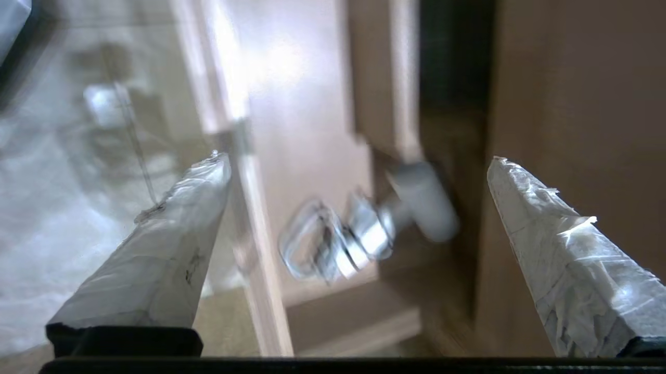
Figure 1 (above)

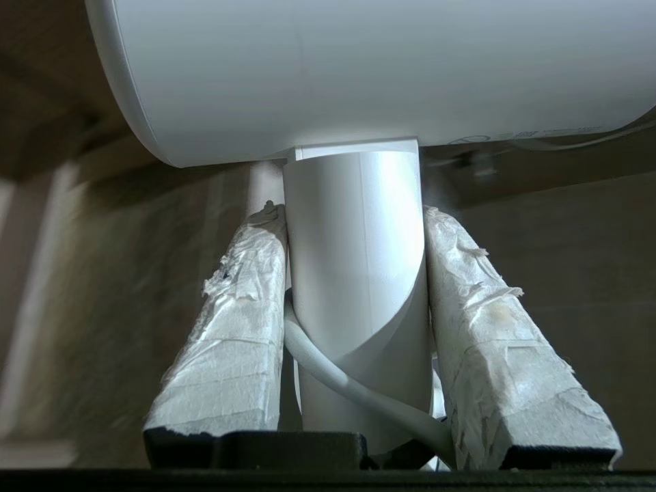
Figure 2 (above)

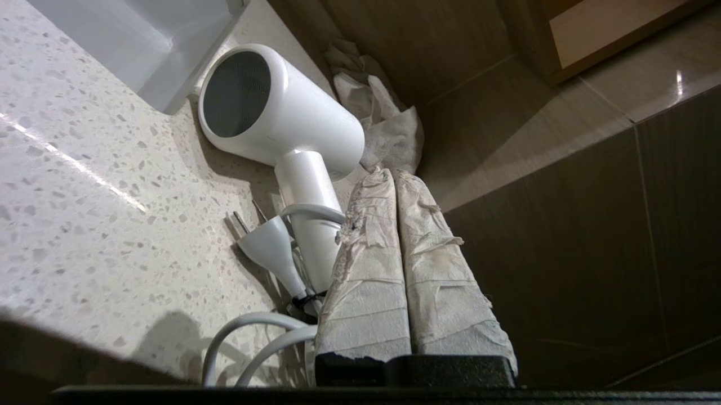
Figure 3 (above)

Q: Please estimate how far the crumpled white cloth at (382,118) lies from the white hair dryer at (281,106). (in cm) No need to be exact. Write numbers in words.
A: Thirty-two centimetres.
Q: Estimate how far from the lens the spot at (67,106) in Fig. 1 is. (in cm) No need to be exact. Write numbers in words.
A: Fifty-seven centimetres.
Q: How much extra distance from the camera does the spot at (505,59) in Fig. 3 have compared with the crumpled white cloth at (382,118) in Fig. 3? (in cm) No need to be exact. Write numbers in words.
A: Eight centimetres.
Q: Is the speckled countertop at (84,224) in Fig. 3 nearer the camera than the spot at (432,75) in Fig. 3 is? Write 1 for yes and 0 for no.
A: 1
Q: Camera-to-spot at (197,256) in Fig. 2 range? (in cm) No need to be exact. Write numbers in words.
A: Fifty-three centimetres.
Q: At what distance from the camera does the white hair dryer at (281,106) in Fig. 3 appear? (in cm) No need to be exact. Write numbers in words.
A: Twenty-one centimetres.
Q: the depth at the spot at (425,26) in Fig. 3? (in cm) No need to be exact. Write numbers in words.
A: Fifty-six centimetres.
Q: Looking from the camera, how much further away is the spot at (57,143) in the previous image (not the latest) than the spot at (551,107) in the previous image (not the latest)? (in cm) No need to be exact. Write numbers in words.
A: Forty-six centimetres.
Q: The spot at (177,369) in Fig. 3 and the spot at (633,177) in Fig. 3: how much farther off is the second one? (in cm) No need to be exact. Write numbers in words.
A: Twenty-eight centimetres.
